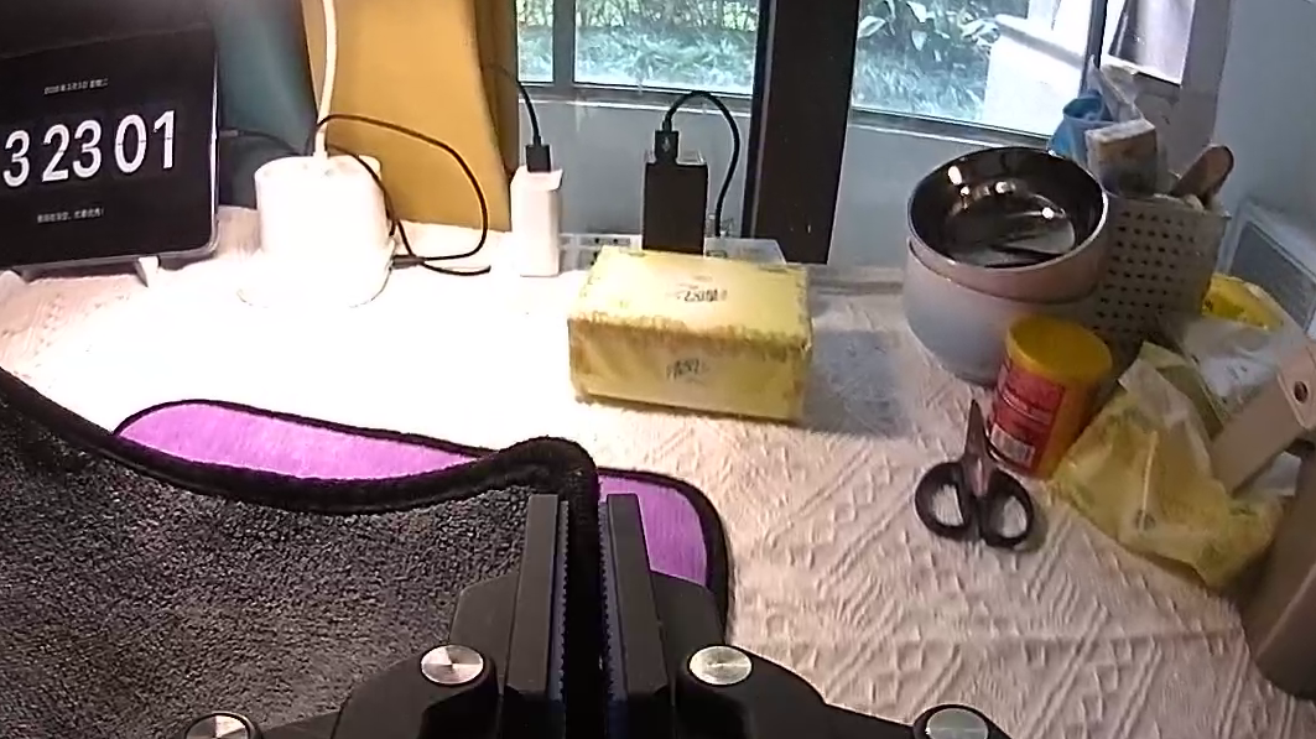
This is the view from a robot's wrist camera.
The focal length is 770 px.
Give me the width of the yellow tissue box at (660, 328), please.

About 11.8 centimetres.

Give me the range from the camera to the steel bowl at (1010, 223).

About 38.8 centimetres.

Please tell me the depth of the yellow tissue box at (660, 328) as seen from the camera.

Around 36.6 centimetres.

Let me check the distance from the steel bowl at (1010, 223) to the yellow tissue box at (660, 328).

Just about 21.9 centimetres.

